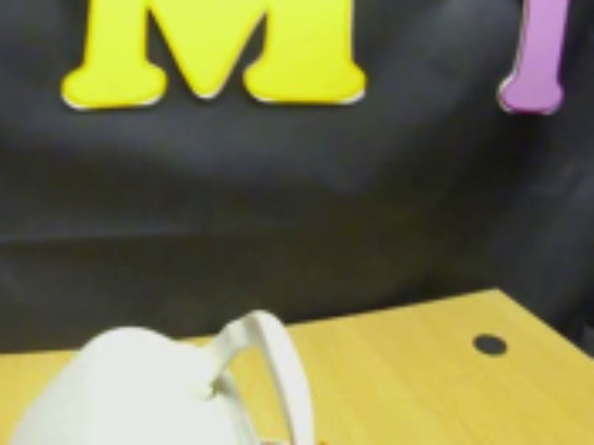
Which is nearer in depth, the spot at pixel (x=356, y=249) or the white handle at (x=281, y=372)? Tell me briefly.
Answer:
Closer: the white handle at (x=281, y=372)
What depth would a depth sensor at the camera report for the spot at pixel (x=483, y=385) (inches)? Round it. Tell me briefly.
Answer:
Around 21 inches.
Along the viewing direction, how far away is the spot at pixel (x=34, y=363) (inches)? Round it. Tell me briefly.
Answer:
The camera is 21 inches from the spot at pixel (x=34, y=363).
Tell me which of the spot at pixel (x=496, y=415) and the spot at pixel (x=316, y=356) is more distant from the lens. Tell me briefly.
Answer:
I'd go with the spot at pixel (x=316, y=356).
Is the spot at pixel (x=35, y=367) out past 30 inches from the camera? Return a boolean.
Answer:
false
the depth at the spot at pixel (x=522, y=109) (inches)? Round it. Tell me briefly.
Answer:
Approximately 25 inches.
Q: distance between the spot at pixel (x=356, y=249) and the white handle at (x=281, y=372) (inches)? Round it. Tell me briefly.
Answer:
About 20 inches apart.
